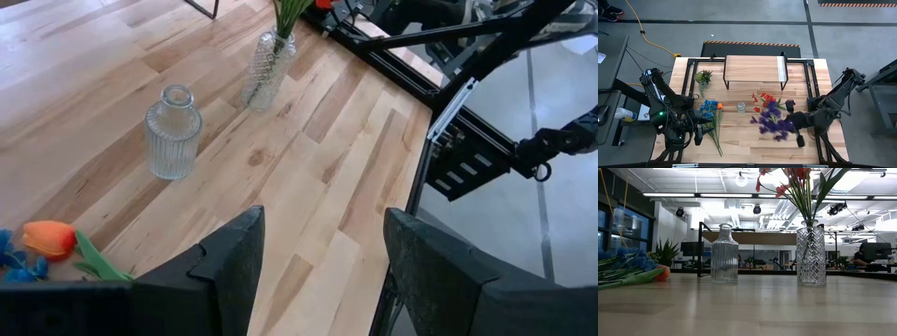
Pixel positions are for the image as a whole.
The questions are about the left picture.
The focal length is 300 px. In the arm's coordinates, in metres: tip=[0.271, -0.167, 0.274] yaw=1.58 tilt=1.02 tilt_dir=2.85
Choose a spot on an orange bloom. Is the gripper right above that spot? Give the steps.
Orange bloom: pixel (47, 237)
Spot straight below the gripper: (196, 323)
Gap right in the picture ≈ -0.153 m
Gap up in the picture ≈ 0.060 m
Picture right, in the arm's axes = (cos(yaw), sin(yaw)) = (cos(1.58), sin(1.58)) = (-0.009, 1.000)
Picture up, in the arm's axes = (-sin(yaw), cos(yaw)) = (-1.000, -0.009)
Move = gap right × picture right + gap up × picture up = -0.153 × (-0.009, 1.000) + 0.060 × (-1.000, -0.009) = (-0.059, -0.154) m
New position = tip + move = (0.271, -0.167) + (-0.059, -0.154) = (0.212, -0.321) m
Length of the move = √((-0.059)² + (-0.154)²) = 0.165 m
Lined up (within 0.02 m)? 0.165 ≥ 0.02, so no
